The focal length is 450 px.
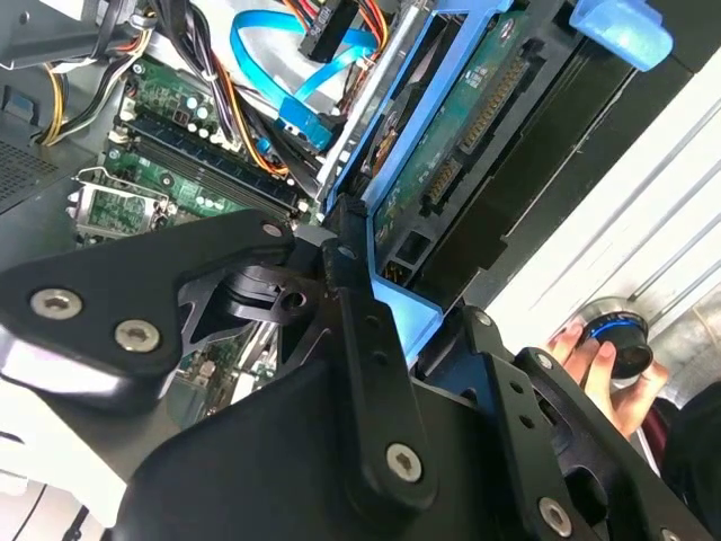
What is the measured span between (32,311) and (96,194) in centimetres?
36.2

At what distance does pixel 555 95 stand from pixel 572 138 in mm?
11

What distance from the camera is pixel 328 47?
16.2 cm

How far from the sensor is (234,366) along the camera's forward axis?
1.494 feet

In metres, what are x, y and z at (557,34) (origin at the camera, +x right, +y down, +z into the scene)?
(0.045, -0.053, 0.100)

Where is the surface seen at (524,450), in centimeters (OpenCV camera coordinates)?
(2.8, 3.1, 7.6)

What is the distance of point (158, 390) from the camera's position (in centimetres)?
6.4

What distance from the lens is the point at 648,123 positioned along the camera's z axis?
0.178 m

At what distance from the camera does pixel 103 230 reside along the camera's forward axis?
1.209 feet

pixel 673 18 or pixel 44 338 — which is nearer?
pixel 44 338

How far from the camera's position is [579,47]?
0.101 m

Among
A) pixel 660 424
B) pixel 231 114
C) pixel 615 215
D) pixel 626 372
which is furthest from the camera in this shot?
pixel 660 424

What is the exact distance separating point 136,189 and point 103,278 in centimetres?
33.1

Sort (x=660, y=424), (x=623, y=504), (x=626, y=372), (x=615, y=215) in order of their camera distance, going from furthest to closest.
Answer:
(x=660, y=424)
(x=626, y=372)
(x=615, y=215)
(x=623, y=504)

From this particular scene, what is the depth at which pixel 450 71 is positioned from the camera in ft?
0.426

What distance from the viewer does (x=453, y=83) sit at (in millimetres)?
130

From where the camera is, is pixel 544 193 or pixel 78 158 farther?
pixel 78 158

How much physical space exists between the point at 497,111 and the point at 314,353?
0.074 meters

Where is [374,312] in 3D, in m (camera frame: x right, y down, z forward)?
(0.003, 0.009, 0.092)

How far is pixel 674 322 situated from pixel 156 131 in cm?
67.4

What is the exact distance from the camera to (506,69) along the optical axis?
10.7 centimetres

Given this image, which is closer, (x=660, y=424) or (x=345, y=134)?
(x=345, y=134)

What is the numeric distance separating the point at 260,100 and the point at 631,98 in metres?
0.213
